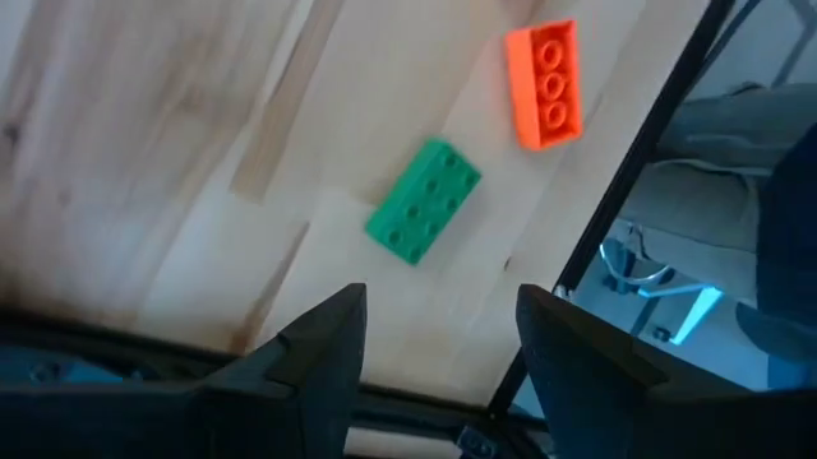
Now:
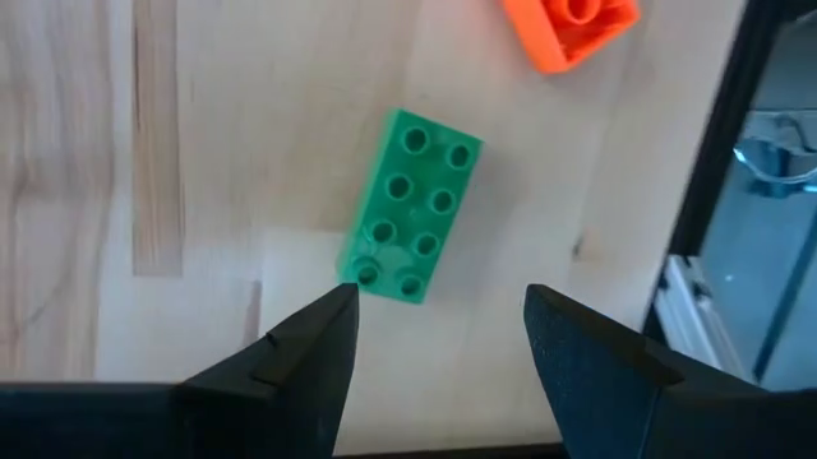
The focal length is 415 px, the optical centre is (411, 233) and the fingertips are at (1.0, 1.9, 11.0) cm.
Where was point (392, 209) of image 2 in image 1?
[422, 199]
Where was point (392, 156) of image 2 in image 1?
[433, 166]
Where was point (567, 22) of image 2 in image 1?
[545, 122]
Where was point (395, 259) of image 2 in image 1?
[413, 231]
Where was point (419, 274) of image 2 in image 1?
[422, 246]
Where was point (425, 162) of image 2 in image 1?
[450, 176]
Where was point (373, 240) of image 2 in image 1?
[406, 214]
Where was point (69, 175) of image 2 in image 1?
[219, 106]
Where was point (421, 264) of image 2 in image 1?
[425, 240]
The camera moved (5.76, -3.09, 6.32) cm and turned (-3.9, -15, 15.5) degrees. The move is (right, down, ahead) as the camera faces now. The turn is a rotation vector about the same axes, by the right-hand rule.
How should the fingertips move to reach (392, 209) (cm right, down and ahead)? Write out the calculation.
Same point in image 1: (422, 199)
Lens distortion: small
Corrected for the turn = (422, 199) rotated by (3.9, 15, -15.5) degrees = (519, 152)
Disparity in x = 519 - 392 = 127 px
Pixels from centre = 519 - 411 = 108 px
Depth = (focal length · move right - pixels from centre · move ahead) / disparity = (415 · 5.76 - 108 · 6.32) / 127 = (2390.4 - 682.56) / 127 = 1707.84 / 127 = 13.4 cm
Right of the camera = (x - centre x) · depth / focal length = (392 - 411) · 13.4 / 415 = -0.6 cm
Down from the camera = (y - centre y) · depth / focal length = (209 - 233) · 13.4 / 415 = -0.8 cm
Offset = (right, down, depth) - fingertips = (-0.6, -0.8, 13.4) - (1.0, 1.9, 11.0) = (-1.6, -2.7, 2.4) cm
Between the fingers? no
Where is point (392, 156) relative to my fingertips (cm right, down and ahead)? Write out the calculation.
Same point in image 1: (433, 166)
Lens distortion: small
Corrected for the turn = (433, 166) rotated by (3.9, 15, -15.5) degrees = (522, 114)
Disparity in x = 522 - 392 = 130 px
Pixels from centre = 522 - 411 = 111 px
Depth = (focal length · move right - pixels from centre · move ahead) / disparity = (415 · 5.76 - 111 · 6.32) / 130 = (2390.4 - 701.52) / 130 = 1688.88 / 130 = 13.0 cm
Right of the camera = (x - centre x) · depth / focal length = (392 - 411) · 13.0 / 415 = -0.6 cm
Down from the camera = (y - centre y) · depth / focal length = (156 - 233) · 13.0 / 415 = -2.4 cm
Offset = (right, down, depth) - fingertips = (-0.6, -2.4, 13.0) - (1.0, 1.9, 11.0) = (-1.6, -4.3, 2.0) cm
Between the fingers? no
